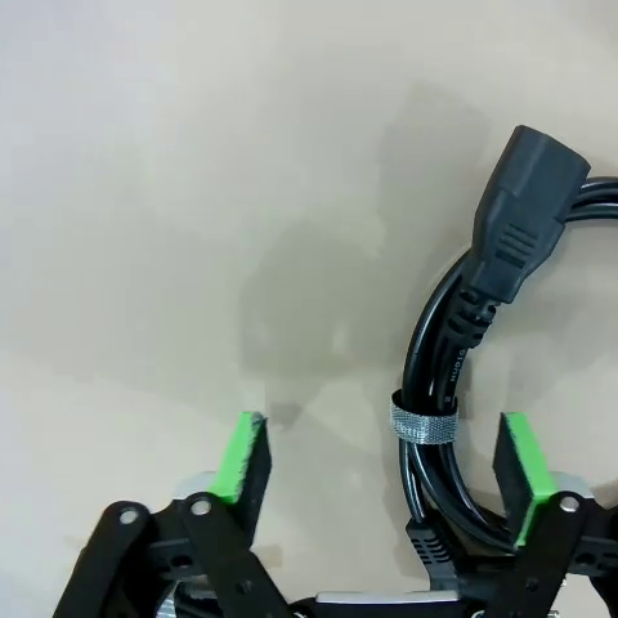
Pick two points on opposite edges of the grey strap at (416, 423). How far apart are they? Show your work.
Actual span ≈ 2.1 cm
Edge pixels: (390, 419), (456, 431)
Span in pixels = √((456 − 390)² + (431 − 419)²) = 67 px
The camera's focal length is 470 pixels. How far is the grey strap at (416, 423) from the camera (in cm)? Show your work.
Depth = focal length × actual span / span in pixels = 470 × 2.1 / 67 = 14.7 cm
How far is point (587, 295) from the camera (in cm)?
14.9
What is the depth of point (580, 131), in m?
0.136
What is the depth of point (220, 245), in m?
0.145
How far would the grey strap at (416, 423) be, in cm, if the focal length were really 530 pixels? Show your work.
Depth = focal length × actual span / span in pixels = 530 × 2.1 / 67 = 16.6 cm
